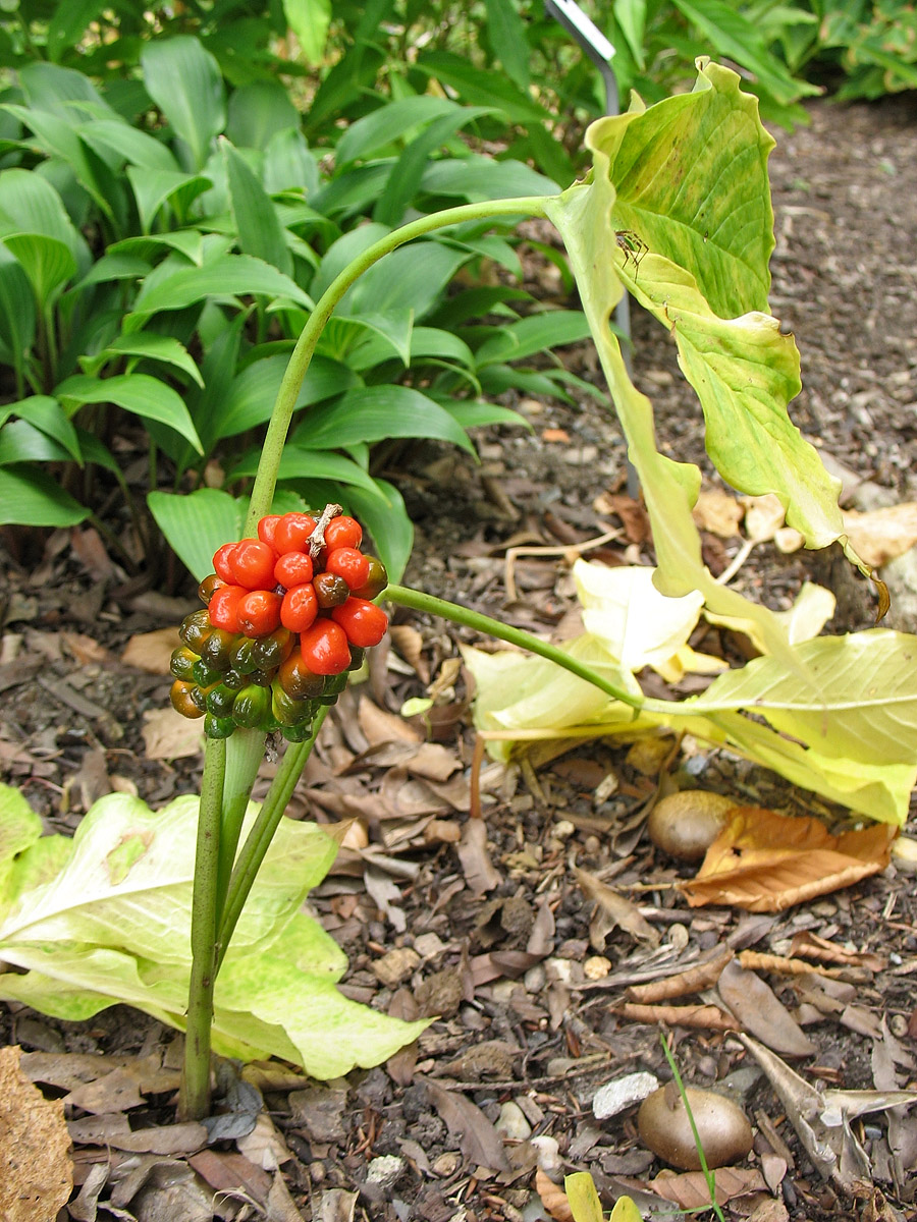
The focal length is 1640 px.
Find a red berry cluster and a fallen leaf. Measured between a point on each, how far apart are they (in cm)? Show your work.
Red berry cluster: at (279, 625), depth: about 40.1 cm
Fallen leaf: at (784, 861), depth: about 57.7 cm
Gap in the image plane: about 17.9 cm
Depth gap = 57.7 - 40.1 = 17.6 cm
Distance = sqrt(gap in the image plane^2 + depth gap^2) = sqrt(17.9^2 + 17.6^2) = 25.1 cm
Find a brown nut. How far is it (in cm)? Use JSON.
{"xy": [708, 1120], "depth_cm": 49.8}
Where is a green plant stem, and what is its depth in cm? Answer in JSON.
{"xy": [204, 936], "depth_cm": 44.5}
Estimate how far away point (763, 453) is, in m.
0.386
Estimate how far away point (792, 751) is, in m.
0.566
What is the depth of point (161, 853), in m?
0.499
